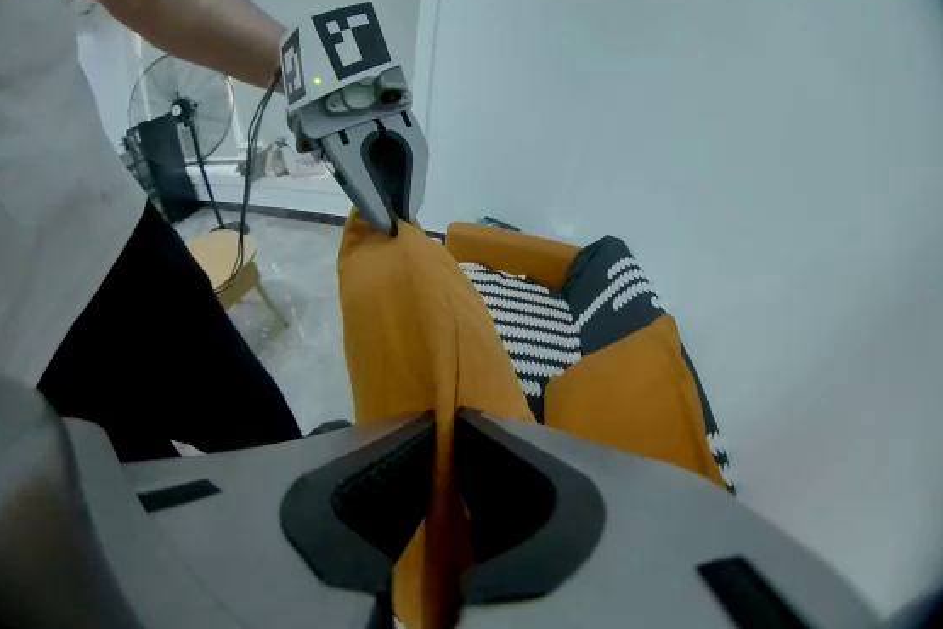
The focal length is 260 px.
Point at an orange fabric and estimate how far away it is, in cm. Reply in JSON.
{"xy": [512, 252], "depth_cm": 106.2}
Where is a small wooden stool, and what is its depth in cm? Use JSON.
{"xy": [221, 255], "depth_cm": 81.1}
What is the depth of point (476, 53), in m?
1.13
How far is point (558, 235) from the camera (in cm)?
157.7
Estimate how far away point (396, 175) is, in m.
0.24
